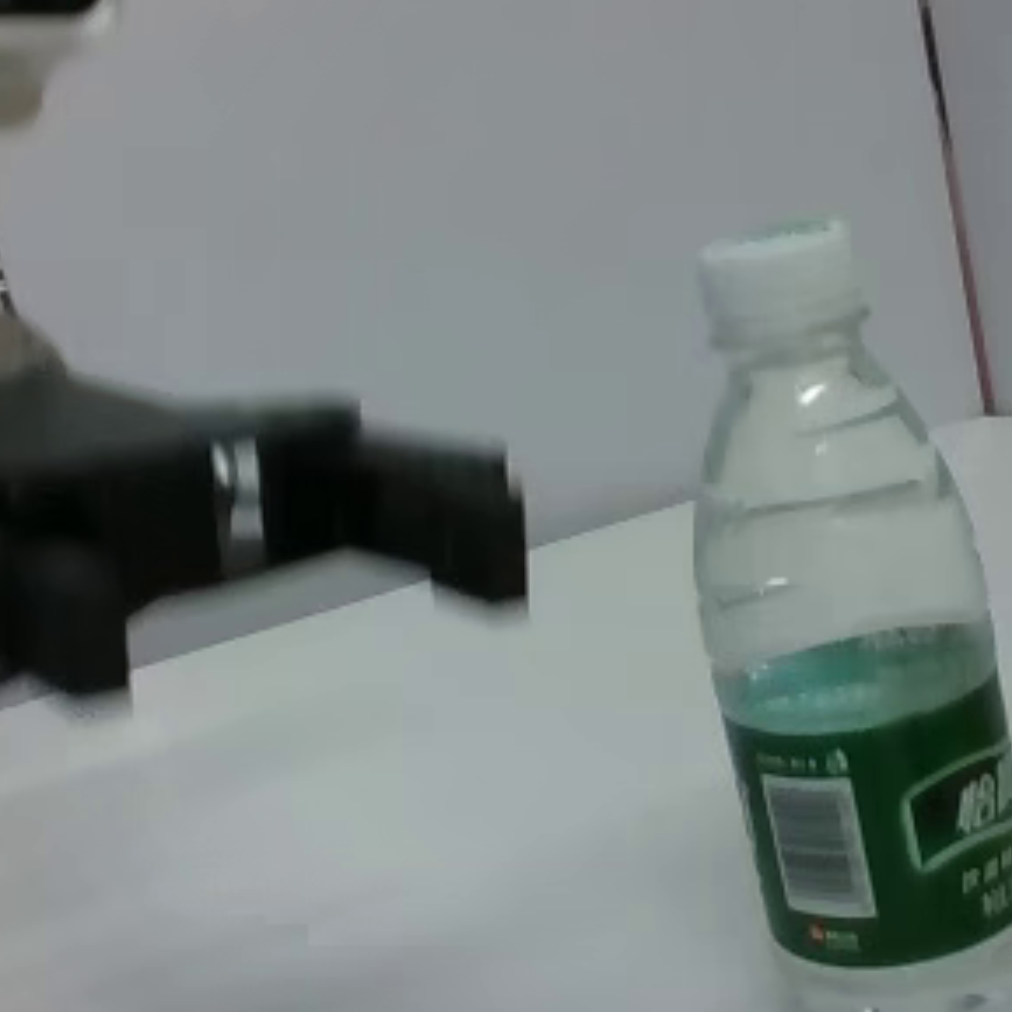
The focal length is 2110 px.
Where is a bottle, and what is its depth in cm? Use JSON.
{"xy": [842, 576], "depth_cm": 42.1}
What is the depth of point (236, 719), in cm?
76.7
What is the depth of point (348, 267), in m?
0.864
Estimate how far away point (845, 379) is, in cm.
42.3
